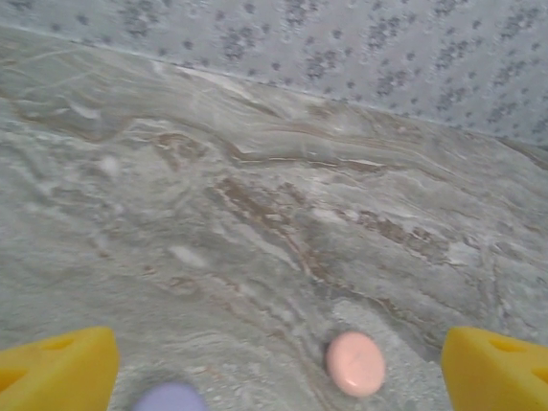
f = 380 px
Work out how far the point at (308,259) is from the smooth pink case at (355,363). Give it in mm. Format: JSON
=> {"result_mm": 103}
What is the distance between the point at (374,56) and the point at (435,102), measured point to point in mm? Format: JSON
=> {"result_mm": 154}
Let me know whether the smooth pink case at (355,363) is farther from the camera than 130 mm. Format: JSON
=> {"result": true}
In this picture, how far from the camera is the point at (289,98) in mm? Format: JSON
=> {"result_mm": 495}
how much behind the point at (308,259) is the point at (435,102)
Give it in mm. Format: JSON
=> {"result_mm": 236}
